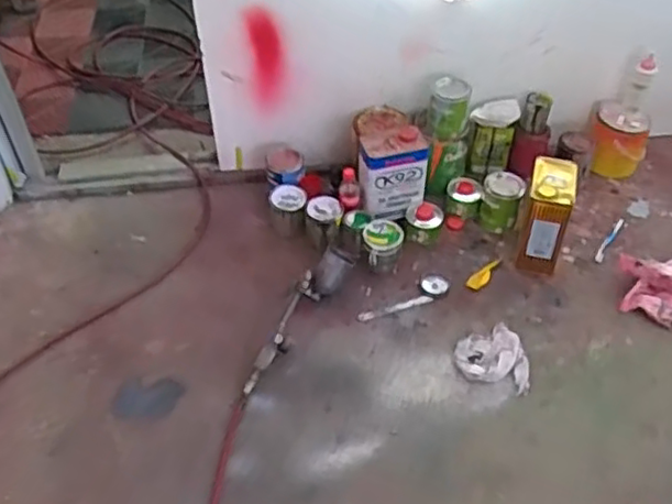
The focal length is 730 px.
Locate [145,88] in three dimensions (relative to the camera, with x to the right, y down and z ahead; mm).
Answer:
(-690, -592, 2647)

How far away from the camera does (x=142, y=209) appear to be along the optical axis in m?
2.184

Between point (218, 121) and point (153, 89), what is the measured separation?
615 mm

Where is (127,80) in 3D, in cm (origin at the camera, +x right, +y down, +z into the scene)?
(-74.9, -61.3, 261.9)

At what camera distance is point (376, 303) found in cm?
190.5

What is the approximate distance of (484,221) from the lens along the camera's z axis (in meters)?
2.096

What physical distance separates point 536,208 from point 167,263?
1025 mm

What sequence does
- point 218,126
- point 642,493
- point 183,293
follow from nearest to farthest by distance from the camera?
1. point 642,493
2. point 183,293
3. point 218,126

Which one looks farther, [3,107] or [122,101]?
[122,101]

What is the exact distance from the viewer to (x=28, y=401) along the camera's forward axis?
5.681 feet

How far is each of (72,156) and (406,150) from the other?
1110mm

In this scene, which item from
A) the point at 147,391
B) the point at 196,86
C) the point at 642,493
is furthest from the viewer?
the point at 196,86

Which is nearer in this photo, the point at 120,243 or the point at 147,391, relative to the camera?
the point at 147,391

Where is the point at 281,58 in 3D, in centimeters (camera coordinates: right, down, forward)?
(-15.4, -54.2, 204.0)

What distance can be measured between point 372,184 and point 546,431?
2.637ft

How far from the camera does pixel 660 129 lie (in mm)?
2429

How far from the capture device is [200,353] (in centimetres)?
179.0

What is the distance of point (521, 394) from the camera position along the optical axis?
5.548 ft

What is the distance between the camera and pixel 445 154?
2138mm

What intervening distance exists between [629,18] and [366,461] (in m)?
1.508

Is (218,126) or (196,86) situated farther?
(196,86)

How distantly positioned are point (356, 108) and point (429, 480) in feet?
3.651

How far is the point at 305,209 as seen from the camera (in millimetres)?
2011
